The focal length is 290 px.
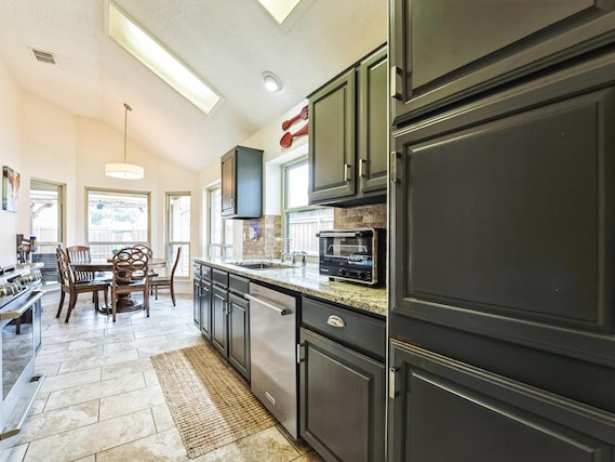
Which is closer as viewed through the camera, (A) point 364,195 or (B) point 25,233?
(A) point 364,195

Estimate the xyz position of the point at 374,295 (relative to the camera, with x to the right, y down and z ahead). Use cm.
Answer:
(30, 29, 131)

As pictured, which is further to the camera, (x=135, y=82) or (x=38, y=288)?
(x=135, y=82)

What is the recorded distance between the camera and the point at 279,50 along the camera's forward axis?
233 centimetres

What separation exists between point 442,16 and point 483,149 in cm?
44

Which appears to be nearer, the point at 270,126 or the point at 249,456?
the point at 249,456

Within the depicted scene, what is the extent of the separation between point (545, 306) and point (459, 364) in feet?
0.92

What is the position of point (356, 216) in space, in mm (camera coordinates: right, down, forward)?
(364, -106, 2197)

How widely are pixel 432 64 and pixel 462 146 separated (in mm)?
300

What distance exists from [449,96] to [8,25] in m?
4.59

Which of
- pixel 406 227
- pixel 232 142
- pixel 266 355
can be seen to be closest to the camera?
pixel 406 227

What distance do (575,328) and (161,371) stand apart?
2885 mm

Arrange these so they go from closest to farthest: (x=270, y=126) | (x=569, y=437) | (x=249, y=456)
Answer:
(x=569, y=437)
(x=249, y=456)
(x=270, y=126)

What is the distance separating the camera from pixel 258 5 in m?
2.08

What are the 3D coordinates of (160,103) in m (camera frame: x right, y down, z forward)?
(-1.98, -1.72, 3.90)

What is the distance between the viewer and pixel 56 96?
15.1 feet

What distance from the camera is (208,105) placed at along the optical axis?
12.1 feet

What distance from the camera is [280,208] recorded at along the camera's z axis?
3529 millimetres

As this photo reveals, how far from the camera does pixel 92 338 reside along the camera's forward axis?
3349mm

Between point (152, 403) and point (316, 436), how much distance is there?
1.32 meters

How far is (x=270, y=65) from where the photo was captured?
2535 mm

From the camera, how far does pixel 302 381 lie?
1.58 metres

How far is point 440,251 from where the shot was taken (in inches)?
34.5
